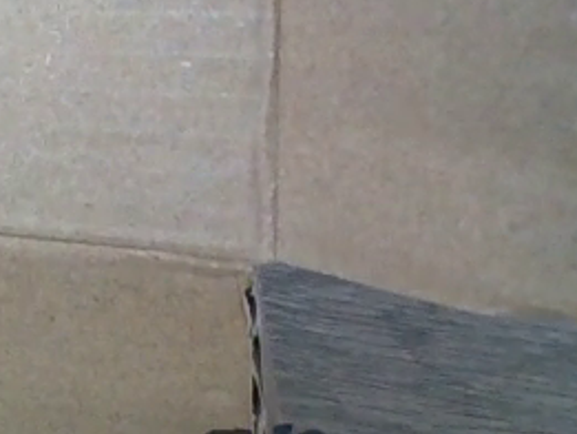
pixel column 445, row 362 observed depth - 22.0cm
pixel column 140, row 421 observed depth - 10.8cm
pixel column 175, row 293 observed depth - 9.3cm
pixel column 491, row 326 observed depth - 22.2cm
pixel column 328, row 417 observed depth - 21.9cm
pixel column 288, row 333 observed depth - 23.1cm
